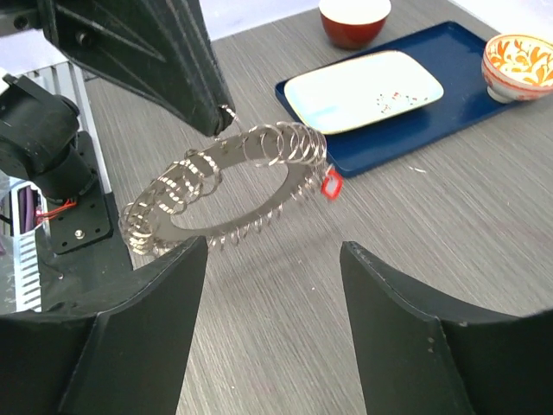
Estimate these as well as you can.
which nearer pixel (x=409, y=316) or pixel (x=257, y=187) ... Pixel (x=409, y=316).
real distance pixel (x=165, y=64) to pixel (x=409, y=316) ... 0.134m.
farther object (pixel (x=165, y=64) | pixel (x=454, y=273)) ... Pixel (x=454, y=273).
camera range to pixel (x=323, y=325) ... 0.340m.
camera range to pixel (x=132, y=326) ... 0.076m.
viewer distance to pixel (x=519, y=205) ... 0.402m.
